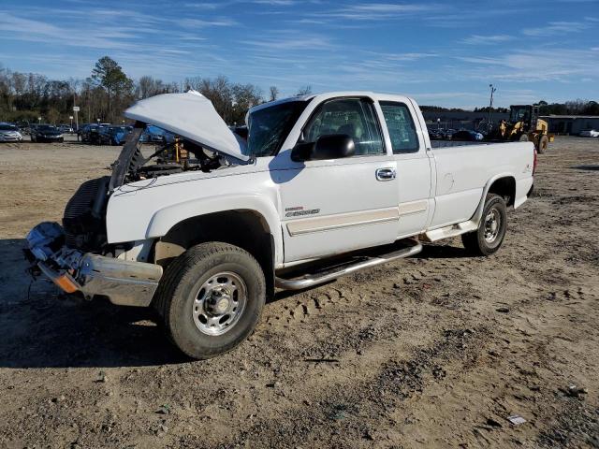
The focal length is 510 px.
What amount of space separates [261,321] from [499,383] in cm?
214

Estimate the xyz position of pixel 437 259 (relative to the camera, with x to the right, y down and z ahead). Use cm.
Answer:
(187, 48, 687)

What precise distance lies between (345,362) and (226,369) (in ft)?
3.00

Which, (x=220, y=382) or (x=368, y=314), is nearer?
(x=220, y=382)

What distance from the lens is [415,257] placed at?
6.97m

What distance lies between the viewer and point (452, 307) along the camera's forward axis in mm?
5109

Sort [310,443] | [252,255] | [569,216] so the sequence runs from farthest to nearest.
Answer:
1. [569,216]
2. [252,255]
3. [310,443]

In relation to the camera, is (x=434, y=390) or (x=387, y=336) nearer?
(x=434, y=390)

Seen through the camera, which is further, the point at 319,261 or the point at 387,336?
the point at 319,261

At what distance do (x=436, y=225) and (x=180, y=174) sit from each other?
3.25m

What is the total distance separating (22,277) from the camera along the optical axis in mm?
5738

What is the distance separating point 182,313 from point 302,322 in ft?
4.53

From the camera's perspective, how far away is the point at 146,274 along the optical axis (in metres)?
3.59

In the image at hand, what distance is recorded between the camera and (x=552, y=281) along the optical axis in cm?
594

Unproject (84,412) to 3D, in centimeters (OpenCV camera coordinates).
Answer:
(-138, 121, 326)

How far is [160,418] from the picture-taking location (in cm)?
321

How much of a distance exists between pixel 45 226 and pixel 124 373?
1.70 metres

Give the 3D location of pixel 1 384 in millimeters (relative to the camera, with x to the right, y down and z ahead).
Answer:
(-2096, 1128, 3566)

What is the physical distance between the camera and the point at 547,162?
2422 cm

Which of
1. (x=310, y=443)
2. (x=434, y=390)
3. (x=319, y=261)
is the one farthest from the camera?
(x=319, y=261)

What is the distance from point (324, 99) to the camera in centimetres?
474

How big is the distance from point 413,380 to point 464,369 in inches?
17.4

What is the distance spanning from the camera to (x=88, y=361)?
13.0ft
